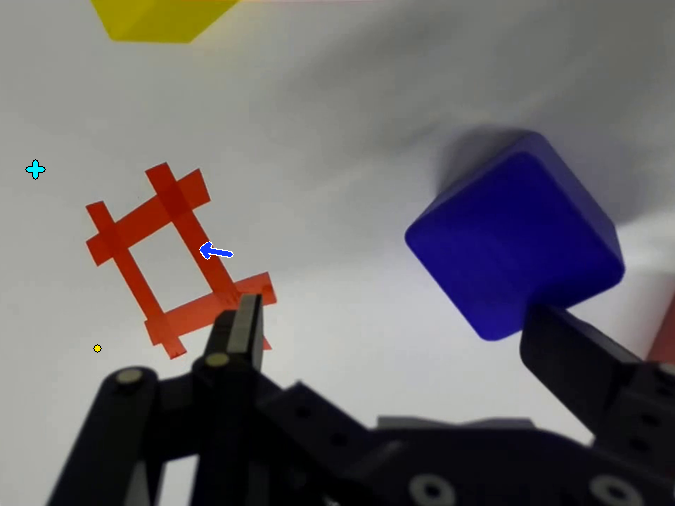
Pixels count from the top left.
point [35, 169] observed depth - 31.0 cm.
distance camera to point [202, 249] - 27.5 cm.
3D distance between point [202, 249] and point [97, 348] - 15.0 cm.
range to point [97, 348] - 35.3 cm.
